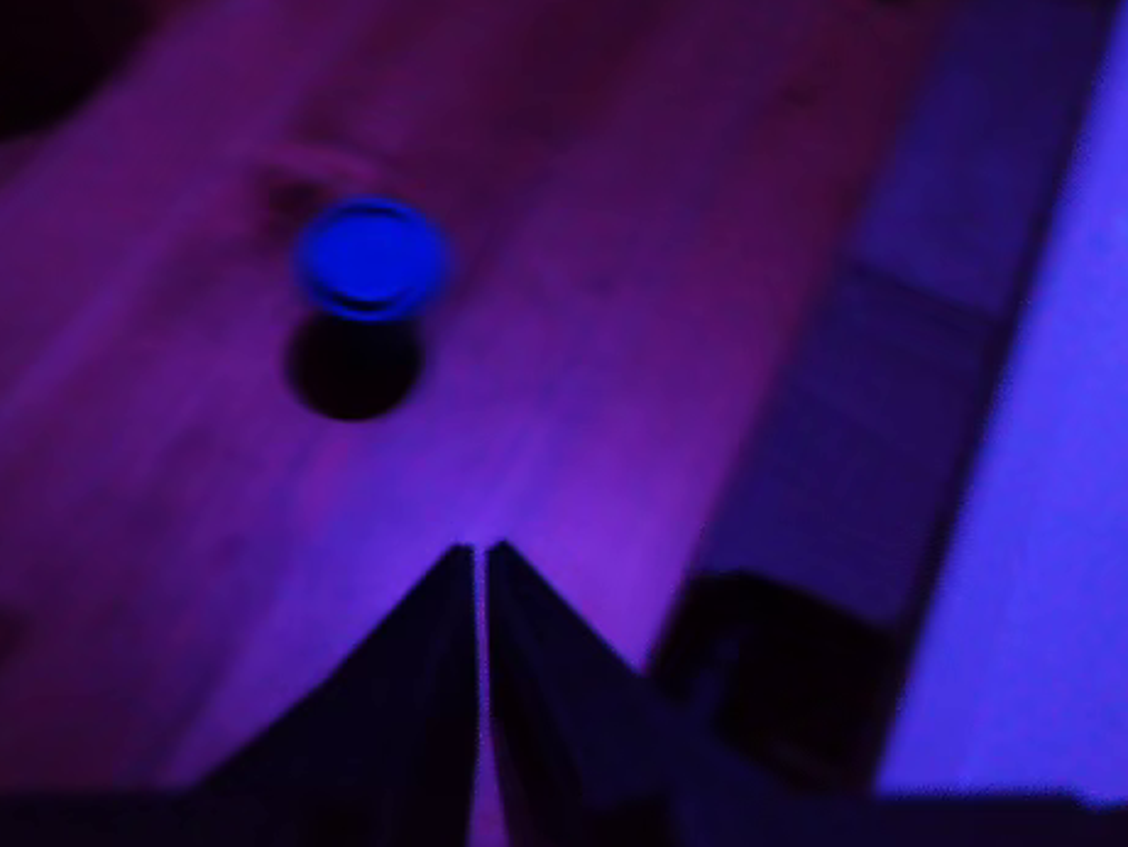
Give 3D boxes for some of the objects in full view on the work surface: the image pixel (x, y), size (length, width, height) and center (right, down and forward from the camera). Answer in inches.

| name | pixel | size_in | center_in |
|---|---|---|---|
| dark cup | [368, 268] | [1.7, 1.4, 1.6] | [-2.1, -1.2, 11.3] |

